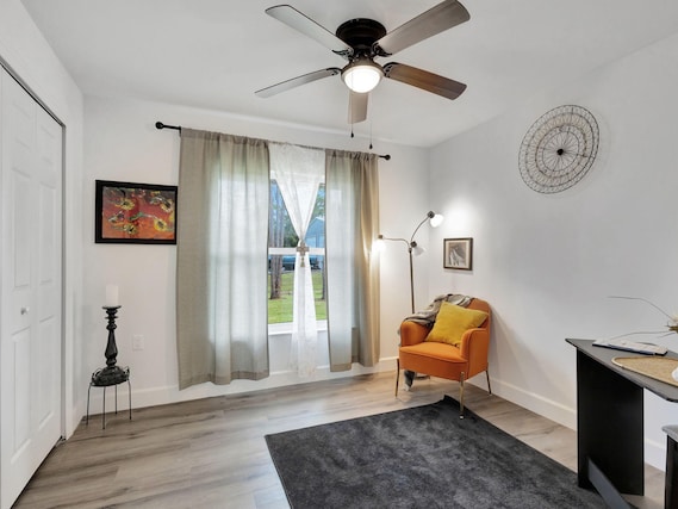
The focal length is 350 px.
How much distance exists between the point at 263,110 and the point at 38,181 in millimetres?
1728

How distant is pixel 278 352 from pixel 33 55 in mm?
2764

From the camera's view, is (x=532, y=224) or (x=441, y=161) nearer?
(x=532, y=224)

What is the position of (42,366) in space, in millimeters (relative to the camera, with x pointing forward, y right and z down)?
(2113, -1775, 671)

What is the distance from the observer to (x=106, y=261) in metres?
2.84

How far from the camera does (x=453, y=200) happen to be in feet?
12.2

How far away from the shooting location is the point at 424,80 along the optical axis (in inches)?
77.7

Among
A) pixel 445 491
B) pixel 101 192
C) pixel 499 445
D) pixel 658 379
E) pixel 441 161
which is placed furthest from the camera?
pixel 441 161

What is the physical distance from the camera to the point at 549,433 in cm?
248

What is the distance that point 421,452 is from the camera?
88.5 inches

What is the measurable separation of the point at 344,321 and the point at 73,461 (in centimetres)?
228

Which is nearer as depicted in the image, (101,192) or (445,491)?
(445,491)

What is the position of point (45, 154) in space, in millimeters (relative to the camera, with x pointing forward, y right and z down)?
(2155, -1789, -611)

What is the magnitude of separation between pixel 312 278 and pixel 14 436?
237cm

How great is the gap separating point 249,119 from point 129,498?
9.64 feet

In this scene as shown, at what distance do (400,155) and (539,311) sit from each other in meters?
2.18

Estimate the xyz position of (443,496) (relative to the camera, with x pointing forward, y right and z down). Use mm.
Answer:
(1833, 557, 1281)

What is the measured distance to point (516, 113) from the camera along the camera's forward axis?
2.98m

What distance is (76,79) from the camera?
101 inches

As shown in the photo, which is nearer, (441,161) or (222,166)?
(222,166)

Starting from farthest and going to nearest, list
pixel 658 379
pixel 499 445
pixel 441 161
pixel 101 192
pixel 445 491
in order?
pixel 441 161
pixel 101 192
pixel 499 445
pixel 445 491
pixel 658 379

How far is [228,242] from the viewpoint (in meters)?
3.14

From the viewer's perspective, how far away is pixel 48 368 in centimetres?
220
